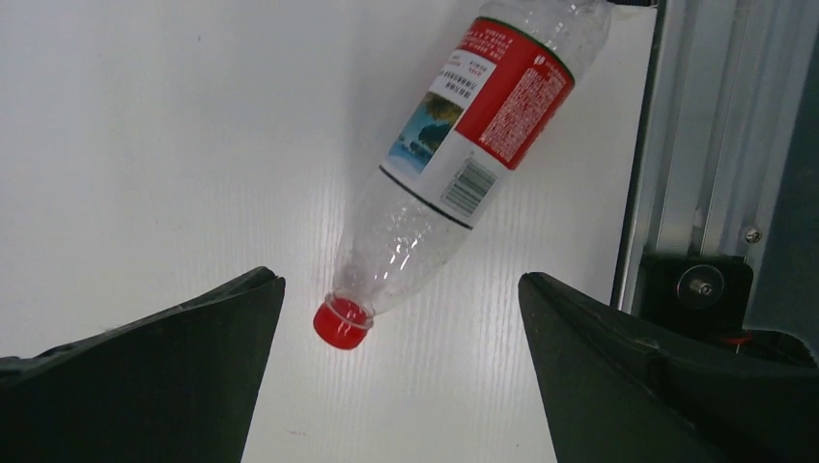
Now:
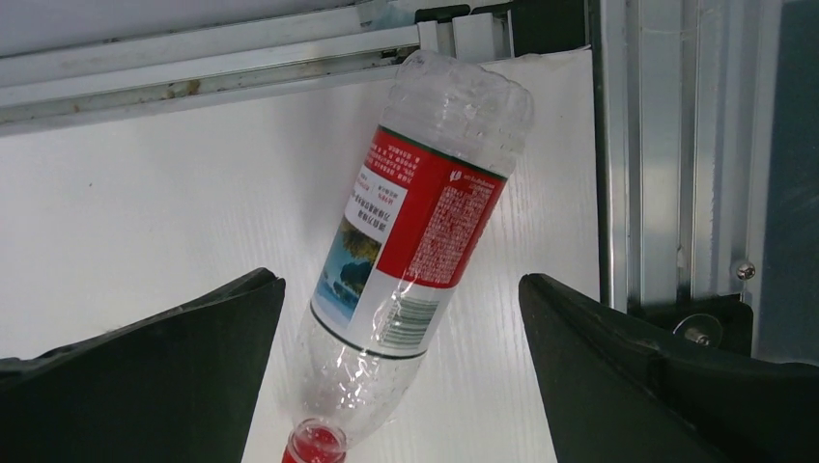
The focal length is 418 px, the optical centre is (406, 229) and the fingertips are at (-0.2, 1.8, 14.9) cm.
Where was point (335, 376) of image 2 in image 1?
[390, 232]
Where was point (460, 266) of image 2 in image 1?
[521, 150]
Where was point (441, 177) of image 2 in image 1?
[527, 59]
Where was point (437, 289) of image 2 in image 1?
[500, 164]
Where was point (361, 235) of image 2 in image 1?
[445, 102]
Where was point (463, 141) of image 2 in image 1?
[551, 33]
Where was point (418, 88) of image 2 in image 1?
out of view
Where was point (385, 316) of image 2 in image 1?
[452, 174]
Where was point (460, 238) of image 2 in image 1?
[528, 121]
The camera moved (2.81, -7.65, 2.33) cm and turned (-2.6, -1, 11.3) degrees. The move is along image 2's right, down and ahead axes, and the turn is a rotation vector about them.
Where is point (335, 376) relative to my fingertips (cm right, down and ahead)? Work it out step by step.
Same point in image 1: (390, 232)
Lens distortion: small
Without the rotation = (390, 232) rotated by (2.6, 1, -11.3) degrees = (396, 216)
Parallax in y = 216 - 376 = -160 px
Pixels from centre = 216 - 229 = -13 px
Depth = (focal length * move down - pixels from centre * move ahead) / parallax = (418 * (-7.65) - (-13) * 2.33) / (-160) = (-3197.7 - (-30.29)) / (-160) = -3167.41 / (-160) = 19.8 cm
Right of the camera = (x - centre x) * depth / focal length = (335 - 406) * 19.8 / 418 = -3.4 cm
Down from the camera = (y - centre y) * depth / focal length = (376 - 229) * 19.8 / 418 = 7.0 cm
Offset = (right, down, depth) - fingertips = (-3.4, 7.0, 19.8) - (-0.2, 1.8, 14.9) = (-3.2, 5.2, 4.9) cm
Would closing now pinch that exact spot? no
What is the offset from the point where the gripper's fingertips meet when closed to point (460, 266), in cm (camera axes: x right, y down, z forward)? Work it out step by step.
Same point in image 1: (521, 150)
Lens distortion: small
Without the rotation = (521, 150) rotated by (2.6, 1, -11.3) degrees = (510, 108)
Parallax in y = 108 - 266 = -158 px
Pixels from centre = 108 - 229 = -121 px
Depth = (focal length * move down - pixels from centre * move ahead) / parallax = (418 * (-7.65) - (-121) * 2.33) / (-158) = (-3197.7 - (-281.93)) / (-158) = -2915.77 / (-158) = 18.5 cm
Right of the camera = (x - centre x) * depth / focal length = (460 - 406) * 18.5 / 418 = 2.4 cm
Down from the camera = (y - centre y) * depth / focal length = (266 - 229) * 18.5 / 418 = 1.6 cm
Offset = (right, down, depth) - fingertips = (2.4, 1.6, 18.5) - (-0.2, 1.8, 14.9) = (2.6, -0.2, 3.6) cm
Would closing now pinch that exact spot? no
